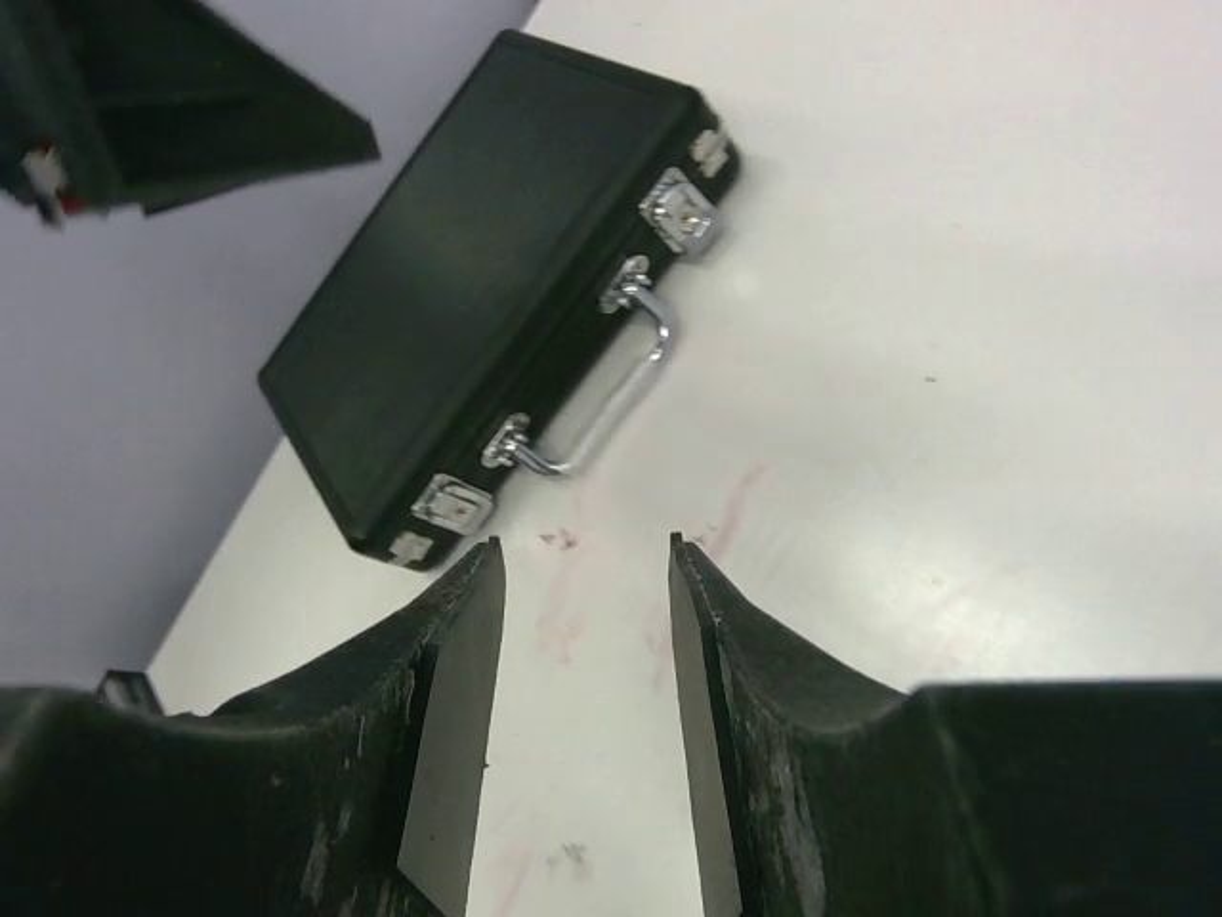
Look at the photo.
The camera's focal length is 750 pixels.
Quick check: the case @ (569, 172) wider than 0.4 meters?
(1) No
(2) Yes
(1)
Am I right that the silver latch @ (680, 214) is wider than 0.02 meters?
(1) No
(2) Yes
(2)
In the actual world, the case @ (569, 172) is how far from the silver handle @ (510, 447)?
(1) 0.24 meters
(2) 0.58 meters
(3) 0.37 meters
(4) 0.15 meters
(4)
